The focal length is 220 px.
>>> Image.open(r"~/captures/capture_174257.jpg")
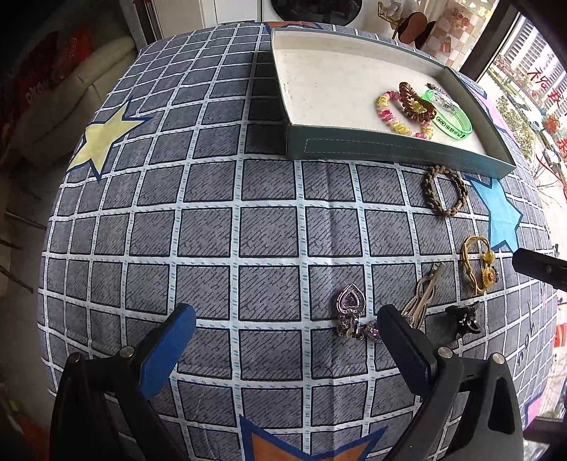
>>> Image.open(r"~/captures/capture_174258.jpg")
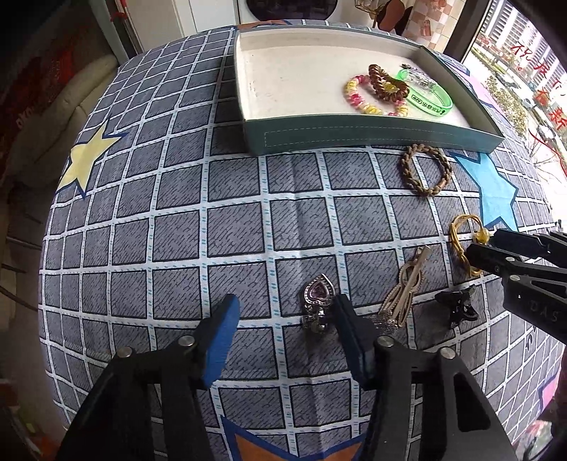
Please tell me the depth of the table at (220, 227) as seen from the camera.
13.8 cm
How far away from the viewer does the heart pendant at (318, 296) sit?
12.5 cm
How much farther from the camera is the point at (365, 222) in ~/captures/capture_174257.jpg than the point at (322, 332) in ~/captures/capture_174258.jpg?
2.5 cm
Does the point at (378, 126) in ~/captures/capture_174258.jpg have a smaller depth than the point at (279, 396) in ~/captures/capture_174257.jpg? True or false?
false
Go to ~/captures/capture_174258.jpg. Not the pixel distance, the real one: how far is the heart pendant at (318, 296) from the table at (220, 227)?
7.6 cm
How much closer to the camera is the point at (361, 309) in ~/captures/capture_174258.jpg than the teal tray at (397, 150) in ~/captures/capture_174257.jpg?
2.0 cm
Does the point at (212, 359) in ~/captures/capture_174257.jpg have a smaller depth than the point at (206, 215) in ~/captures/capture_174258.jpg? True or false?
true
